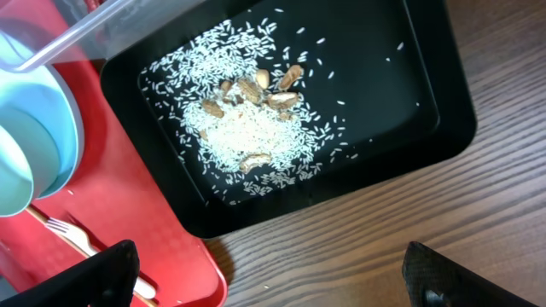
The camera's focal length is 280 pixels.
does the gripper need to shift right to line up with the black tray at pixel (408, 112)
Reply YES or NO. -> YES
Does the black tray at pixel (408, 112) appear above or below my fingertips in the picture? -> above
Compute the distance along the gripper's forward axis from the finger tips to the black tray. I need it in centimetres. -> 16.8
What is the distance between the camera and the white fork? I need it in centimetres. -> 34.1
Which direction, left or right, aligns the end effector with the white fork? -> left
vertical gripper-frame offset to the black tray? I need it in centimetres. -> up 0.2
